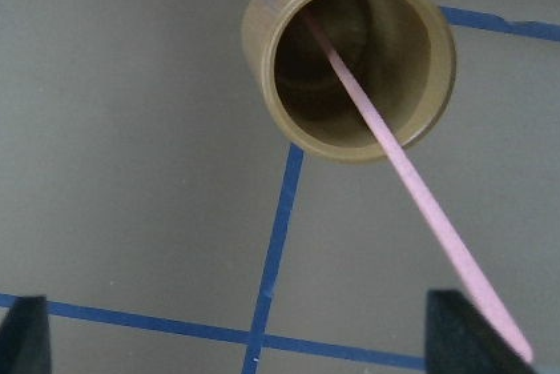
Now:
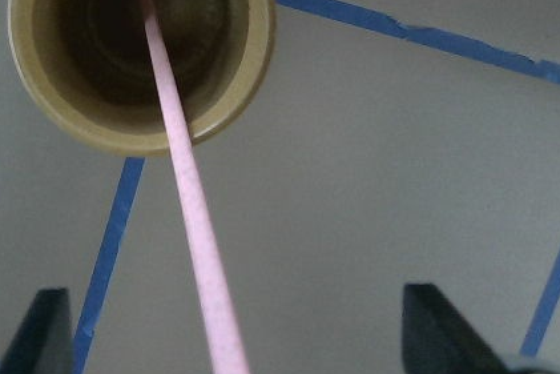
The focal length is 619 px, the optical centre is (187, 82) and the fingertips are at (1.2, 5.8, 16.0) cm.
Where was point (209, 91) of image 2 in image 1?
[392, 105]
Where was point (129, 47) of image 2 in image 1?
[290, 65]
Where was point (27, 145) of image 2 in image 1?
[209, 151]
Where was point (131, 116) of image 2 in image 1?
[333, 131]
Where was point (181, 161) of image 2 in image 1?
[404, 166]
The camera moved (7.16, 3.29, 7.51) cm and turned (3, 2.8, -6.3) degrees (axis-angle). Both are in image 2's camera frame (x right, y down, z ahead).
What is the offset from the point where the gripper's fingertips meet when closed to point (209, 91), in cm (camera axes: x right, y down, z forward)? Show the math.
Same point in image 1: (392, 105)
Lens distortion: small
Without the rotation = (392, 105) rotated by (-3, -2.8, 6.3) degrees = (354, 157)
Parallax in x = 354 - 209 = 145 px
Pixels from centre = 354 - 187 = 167 px
Depth = (focal length · move right - pixels from centre · move ahead) / parallax = (619 · 7.16 - 167 · 7.51) / 145 = (4432.04 - 1254.17) / 145 = 3177.87 / 145 = 21.9 cm
Right of the camera = (x - centre x) · depth / focal length = (209 - 187) · 21.9 / 619 = 0.8 cm
Down from the camera = (y - centre y) · depth / focal length = (91 - 82) · 21.9 / 619 = 0.3 cm
From the fingertips = (right, down, depth) - fingertips = (0.8, 0.3, 21.9) - (1.2, 5.8, 16.0) = (-0.4, -5.5, 5.9) cm
Between the fingers? no
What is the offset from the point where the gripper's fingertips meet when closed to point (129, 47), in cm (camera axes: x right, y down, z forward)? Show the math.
Same point in image 1: (290, 65)
Lens distortion: small
Without the rotation = (290, 65) rotated by (-3, -2.8, 6.3) degrees = (259, 107)
Parallax in x = 259 - 129 = 130 px
Pixels from centre = 259 - 187 = 72 px
Depth = (focal length · move right - pixels from centre · move ahead) / parallax = (619 · 7.16 - 72 · 7.51) / 130 = (4432.04 - 540.72) / 130 = 3891.32 / 130 = 29.9 cm
Right of the camera = (x - centre x) · depth / focal length = (129 - 187) · 29.9 / 619 = -2.8 cm
Down from the camera = (y - centre y) · depth / focal length = (47 - 82) · 29.9 / 619 = -1.7 cm
From the fingertips = (right, down, depth) - fingertips = (-2.8, -1.7, 29.9) - (1.2, 5.8, 16.0) = (-4.0, -7.5, 13.9) cm
Between the fingers? no
